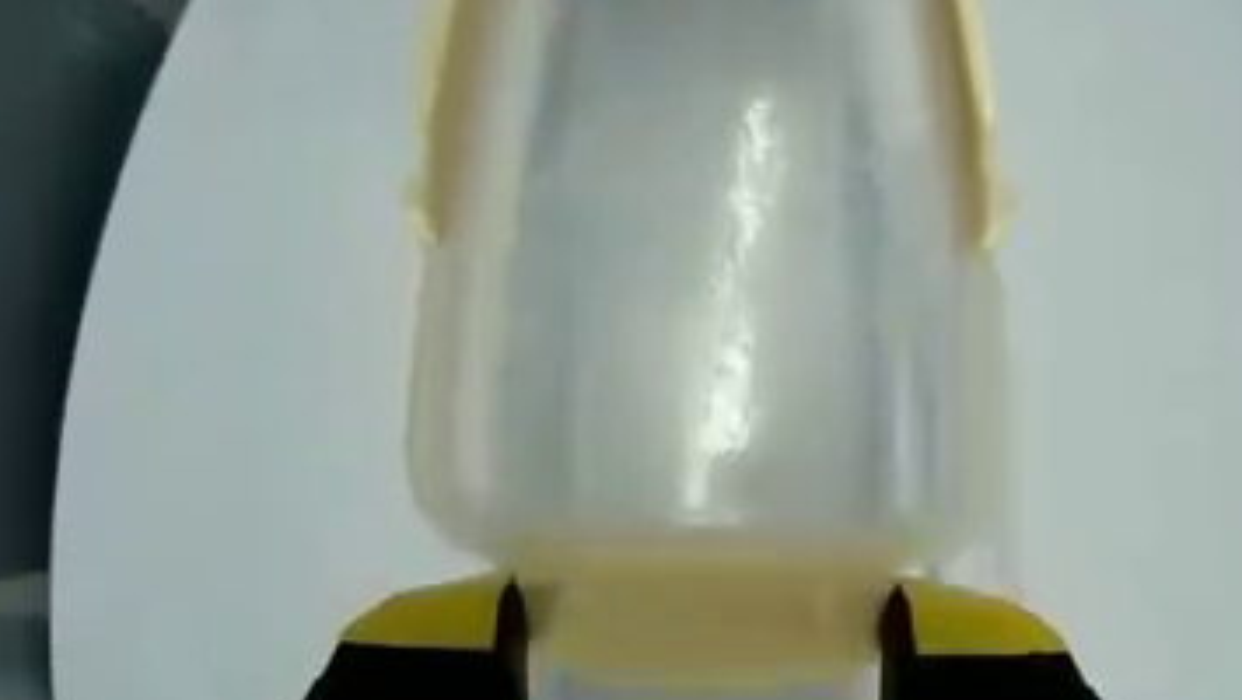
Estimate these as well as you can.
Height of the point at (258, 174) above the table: 0.0 cm.
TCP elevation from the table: 6.7 cm.
